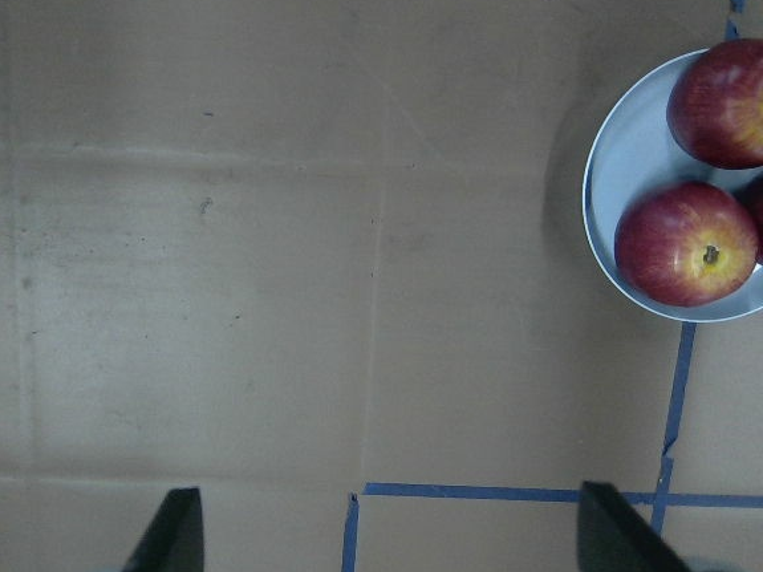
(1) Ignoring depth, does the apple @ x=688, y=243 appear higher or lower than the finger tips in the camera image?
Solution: Higher.
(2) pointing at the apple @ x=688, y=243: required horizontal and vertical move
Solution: 7.6 in right / 2.3 in up.
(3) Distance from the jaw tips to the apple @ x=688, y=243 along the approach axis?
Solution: 8.3 in.
